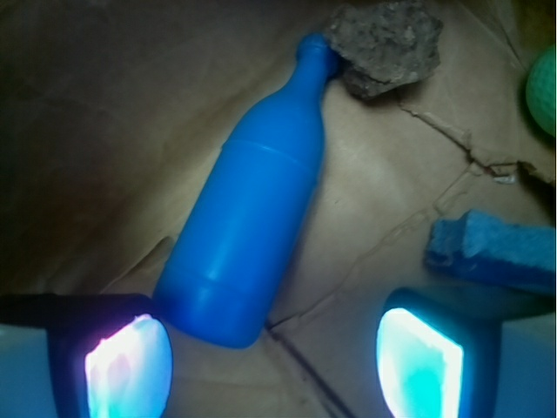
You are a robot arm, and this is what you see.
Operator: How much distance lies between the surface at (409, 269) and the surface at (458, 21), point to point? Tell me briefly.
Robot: The distance is about 11 cm.
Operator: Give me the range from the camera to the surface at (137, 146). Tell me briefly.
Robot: The depth is 10 cm.
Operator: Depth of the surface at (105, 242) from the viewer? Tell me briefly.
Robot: I'd say 11 cm.
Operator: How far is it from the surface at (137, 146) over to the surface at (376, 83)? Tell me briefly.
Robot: Around 9 cm, point to point.
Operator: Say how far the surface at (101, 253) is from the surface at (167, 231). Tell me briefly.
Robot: The distance is about 3 cm.
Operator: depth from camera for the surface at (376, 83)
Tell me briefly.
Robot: Looks like 10 cm.
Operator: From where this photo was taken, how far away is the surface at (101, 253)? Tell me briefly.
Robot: 11 cm or so.
